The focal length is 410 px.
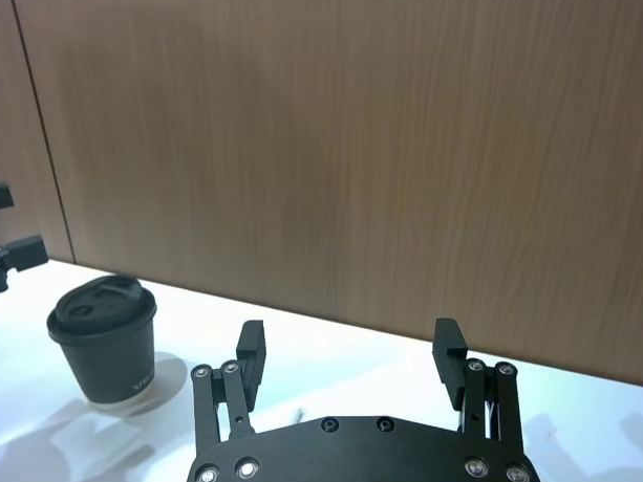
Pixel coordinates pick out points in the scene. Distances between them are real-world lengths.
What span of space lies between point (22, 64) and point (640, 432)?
832 mm

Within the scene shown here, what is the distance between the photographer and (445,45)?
37.4 cm

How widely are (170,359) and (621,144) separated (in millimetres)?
495

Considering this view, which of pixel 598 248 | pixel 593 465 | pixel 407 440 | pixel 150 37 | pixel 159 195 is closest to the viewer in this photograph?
pixel 407 440

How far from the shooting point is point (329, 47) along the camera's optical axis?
0.410m

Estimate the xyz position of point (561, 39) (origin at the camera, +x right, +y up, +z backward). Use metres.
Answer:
(0.203, 0.171, -0.342)

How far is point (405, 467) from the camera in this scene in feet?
0.338

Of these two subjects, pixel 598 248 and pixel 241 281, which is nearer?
pixel 598 248

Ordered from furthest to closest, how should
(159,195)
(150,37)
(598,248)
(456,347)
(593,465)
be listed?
(159,195) > (150,37) > (598,248) > (593,465) > (456,347)

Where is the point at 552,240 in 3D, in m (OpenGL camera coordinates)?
(0.231, 0.001, -0.409)

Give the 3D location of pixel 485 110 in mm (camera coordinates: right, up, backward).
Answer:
(154, 123, -384)

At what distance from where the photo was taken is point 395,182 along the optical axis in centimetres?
44.1

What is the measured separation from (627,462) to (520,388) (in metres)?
0.099

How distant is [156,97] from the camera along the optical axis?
1.645 ft

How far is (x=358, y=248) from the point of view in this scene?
48.8cm

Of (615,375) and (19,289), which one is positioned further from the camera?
(19,289)

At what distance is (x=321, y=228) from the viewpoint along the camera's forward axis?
19.48 inches

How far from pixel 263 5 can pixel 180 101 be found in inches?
5.99

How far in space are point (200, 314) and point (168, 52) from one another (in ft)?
1.068

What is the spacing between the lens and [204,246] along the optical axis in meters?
0.569

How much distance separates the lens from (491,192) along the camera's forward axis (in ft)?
1.348

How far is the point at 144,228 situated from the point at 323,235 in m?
0.276

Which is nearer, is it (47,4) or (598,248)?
(598,248)
